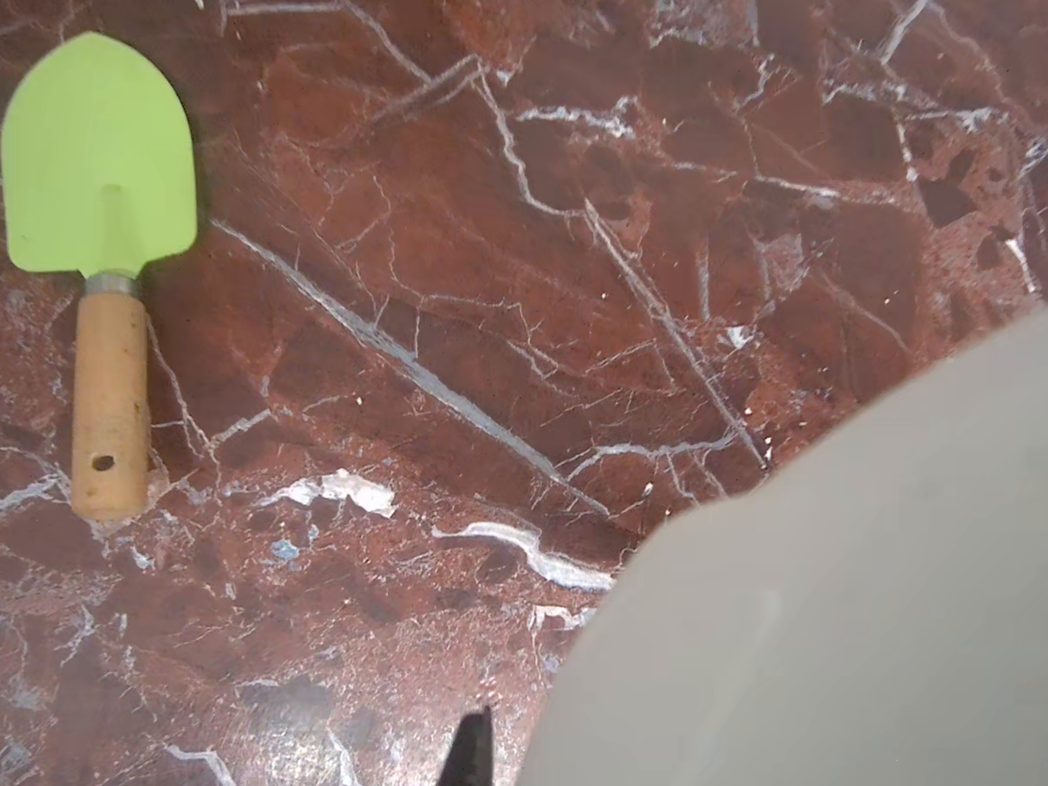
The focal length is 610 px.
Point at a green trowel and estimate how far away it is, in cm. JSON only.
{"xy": [95, 126], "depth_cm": 25.2}
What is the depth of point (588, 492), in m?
0.27
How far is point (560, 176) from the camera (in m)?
0.28
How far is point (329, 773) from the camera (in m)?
0.25
